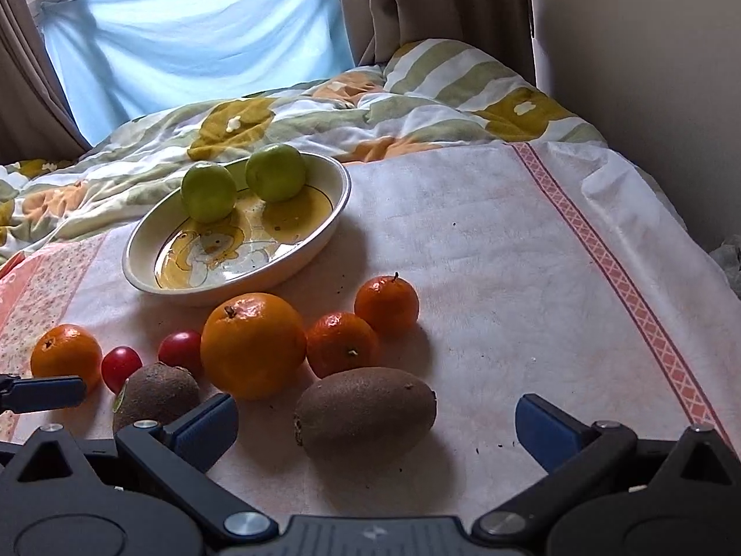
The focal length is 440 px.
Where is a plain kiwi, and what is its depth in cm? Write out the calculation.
Location: (374, 408)
Opposite edges: (294, 415), (436, 405)
Size in the image = √((436 - 294)² + (415 - 405)²) = 142 px
Real size ≈ 6.5 cm
Distance = focal length × real size / size in the image = 440 × 6.5 / 142 = 20.1 cm
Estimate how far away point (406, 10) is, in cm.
106.3
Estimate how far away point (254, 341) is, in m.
0.214
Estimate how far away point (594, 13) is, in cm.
83.5
